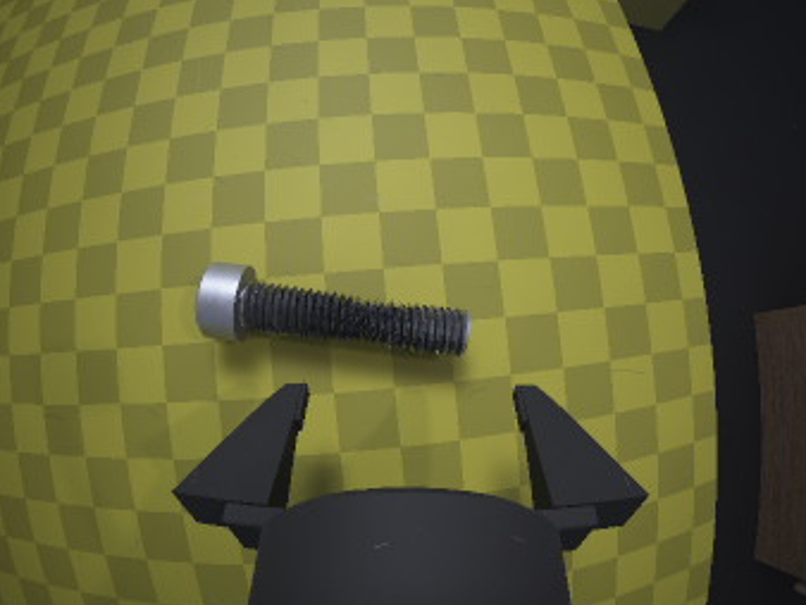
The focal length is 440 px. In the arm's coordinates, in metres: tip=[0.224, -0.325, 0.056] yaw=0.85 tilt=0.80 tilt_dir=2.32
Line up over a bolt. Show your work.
Bolt: pixel (320, 315)
Spot straight below the gripper: (400, 383)
Offset right in the image ≈ -0.032 m
Offset up in the image ≈ 0.025 m
Image right, in the arm's axes = (cos(yaw), sin(yaw)) = (cos(0.85), sin(0.85)) = (0.660, 0.751)
Image up, in the arm's axes = (-sin(yaw), cos(yaw)) = (-0.751, 0.660)
Move = offset right × image right + offset up × image up = -0.032 × (0.660, 0.751) + 0.025 × (-0.751, 0.660) = (-0.040, -0.008) m
New position = tip + move = (0.224, -0.325) + (-0.040, -0.008) = (0.184, -0.333) m
Length of the move = √((-0.040)² + (-0.008)²) = 0.041 m
Lined up already (within 0.02 m)? 0.041 ≥ 0.02, so no
